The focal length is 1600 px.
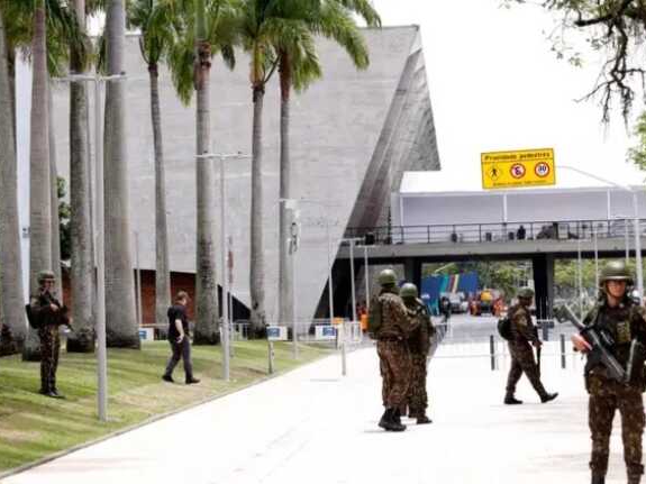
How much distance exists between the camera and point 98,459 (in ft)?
59.0

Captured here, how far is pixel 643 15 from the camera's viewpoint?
22523mm

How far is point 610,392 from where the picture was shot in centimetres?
1243

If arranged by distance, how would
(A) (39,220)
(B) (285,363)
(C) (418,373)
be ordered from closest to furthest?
(C) (418,373)
(A) (39,220)
(B) (285,363)

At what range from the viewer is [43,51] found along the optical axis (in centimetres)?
3389

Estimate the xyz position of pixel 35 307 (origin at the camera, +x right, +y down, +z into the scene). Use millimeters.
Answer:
(-4347, 985, 24211)

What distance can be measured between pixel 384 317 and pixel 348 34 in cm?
3882

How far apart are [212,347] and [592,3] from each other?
84.3 ft

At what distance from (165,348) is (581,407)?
21.5m

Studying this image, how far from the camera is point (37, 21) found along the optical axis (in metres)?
33.7

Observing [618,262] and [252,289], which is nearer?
[618,262]

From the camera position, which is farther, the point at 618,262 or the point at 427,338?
the point at 427,338

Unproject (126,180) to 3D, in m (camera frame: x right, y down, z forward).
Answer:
(-4.76, -1.50, 38.79)

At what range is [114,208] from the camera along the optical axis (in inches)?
1514

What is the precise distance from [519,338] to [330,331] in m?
40.1

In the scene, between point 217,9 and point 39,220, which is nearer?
point 39,220

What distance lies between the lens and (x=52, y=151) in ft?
148

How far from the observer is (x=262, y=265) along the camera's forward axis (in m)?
60.3

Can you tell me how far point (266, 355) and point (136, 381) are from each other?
1855 cm

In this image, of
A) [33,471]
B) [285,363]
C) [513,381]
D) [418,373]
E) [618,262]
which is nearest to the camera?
[618,262]

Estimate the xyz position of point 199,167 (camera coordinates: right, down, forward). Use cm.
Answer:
(-376, -226, 4879)

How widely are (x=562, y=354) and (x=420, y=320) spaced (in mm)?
21171

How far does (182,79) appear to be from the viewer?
55290mm
